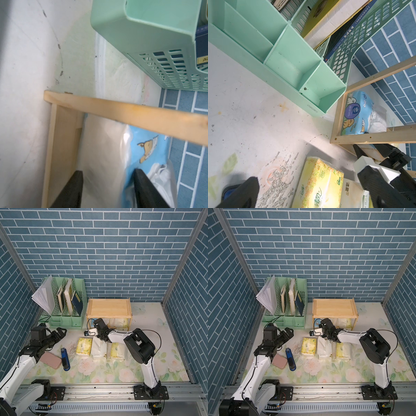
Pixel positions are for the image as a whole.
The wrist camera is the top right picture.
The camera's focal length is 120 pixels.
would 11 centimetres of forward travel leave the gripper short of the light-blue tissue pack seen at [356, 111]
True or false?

True

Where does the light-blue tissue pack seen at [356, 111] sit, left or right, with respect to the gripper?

That's right.

